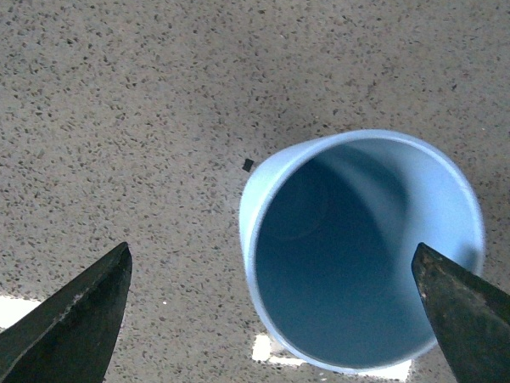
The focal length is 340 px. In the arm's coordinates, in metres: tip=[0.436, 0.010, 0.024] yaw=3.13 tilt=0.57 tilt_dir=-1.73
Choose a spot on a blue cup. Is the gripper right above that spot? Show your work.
Blue cup: pixel (339, 208)
Going straight down, the gripper lands at: (234, 225)
Offset right in the picture ~ 0.060 m
Offset up in the picture ~ 0.012 m
Picture right, in the arm's axes = (cos(yaw), sin(yaw)) = (cos(3.13), sin(3.13)) = (-1.000, 0.012)
Picture up, in the arm's axes = (-sin(yaw), cos(yaw)) = (-0.012, -1.000)
Move = offset right * picture right + offset up * picture up = 0.060 * (-1.000, 0.012) + 0.012 * (-0.012, -1.000) = (-0.060, -0.011) m
Target = tip + move = (0.436, 0.010) + (-0.060, -0.011) = (0.376, -0.001) m
Length of the move = sqrt((-0.060)**2 + (-0.011)**2) = 0.061 m
Lined up (within 0.02 m)? 0.061 >= 0.02, so no
